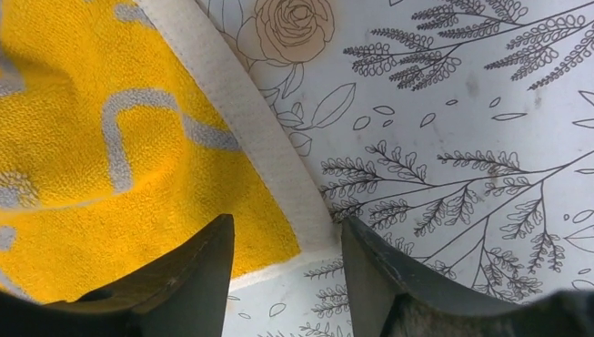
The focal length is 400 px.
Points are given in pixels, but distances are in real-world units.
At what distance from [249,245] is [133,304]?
98 millimetres

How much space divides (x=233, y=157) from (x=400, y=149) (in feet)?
0.199

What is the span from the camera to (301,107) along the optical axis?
0.139 meters

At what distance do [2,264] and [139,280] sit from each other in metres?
0.152

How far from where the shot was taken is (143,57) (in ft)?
0.470

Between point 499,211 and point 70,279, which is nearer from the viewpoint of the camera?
point 499,211

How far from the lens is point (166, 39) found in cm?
13.9

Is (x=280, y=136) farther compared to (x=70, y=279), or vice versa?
(x=70, y=279)

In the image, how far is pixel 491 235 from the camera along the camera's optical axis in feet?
0.458

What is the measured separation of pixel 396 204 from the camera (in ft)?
0.474

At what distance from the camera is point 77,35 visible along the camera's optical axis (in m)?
0.145

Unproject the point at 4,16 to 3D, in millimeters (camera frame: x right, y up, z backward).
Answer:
(-112, 58, -148)

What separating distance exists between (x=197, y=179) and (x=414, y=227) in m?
0.084

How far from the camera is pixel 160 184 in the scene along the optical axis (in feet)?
0.517

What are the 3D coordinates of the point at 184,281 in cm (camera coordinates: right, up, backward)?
(-2.4, -2.4, -8.3)

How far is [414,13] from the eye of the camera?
119mm

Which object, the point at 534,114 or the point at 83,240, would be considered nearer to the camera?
the point at 534,114

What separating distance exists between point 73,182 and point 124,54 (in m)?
0.054

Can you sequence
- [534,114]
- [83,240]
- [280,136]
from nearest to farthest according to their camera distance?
[534,114]
[280,136]
[83,240]

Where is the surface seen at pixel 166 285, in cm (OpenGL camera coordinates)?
(-2.7, -2.4, -8.0)

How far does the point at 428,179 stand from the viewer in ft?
0.452

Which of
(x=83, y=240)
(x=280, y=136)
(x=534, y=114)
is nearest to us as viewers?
(x=534, y=114)

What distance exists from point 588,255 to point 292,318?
0.117 m
